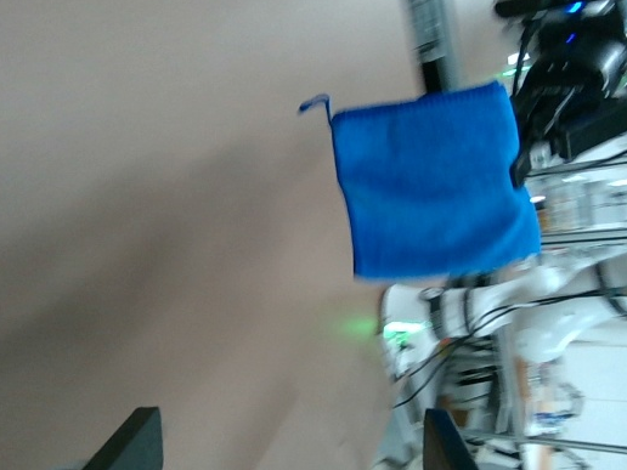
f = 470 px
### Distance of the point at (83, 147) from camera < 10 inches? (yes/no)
No

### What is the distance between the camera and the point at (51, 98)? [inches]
18.7 inches.

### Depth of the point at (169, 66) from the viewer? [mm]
It's about 614 millimeters away.

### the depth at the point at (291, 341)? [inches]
It's 30.9 inches away.

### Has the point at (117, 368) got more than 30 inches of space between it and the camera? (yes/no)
No

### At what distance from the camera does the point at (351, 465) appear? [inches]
Somewhere near 36.4 inches.

